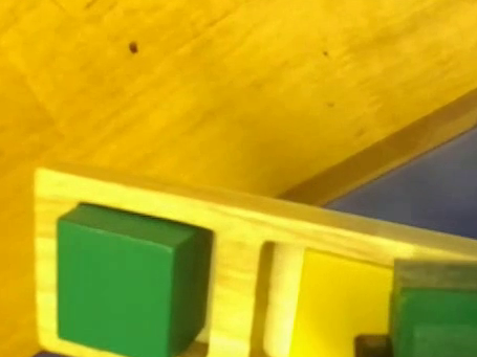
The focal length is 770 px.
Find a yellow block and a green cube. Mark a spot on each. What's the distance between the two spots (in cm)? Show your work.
Yellow block: at (346, 285), depth: about 19.1 cm
Green cube: at (131, 261), depth: about 18.6 cm
Difference in the image plane: about 5.2 cm
Depth difference = 19.1 - 18.6 = 0.5 cm
Straight-line distance = sqrt(difference in the image plane^2 + depth difference^2) = sqrt(5.2^2 + 0.5^2) = 5.2 cm
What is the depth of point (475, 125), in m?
0.183
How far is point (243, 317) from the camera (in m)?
0.199
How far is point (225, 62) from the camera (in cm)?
31.4
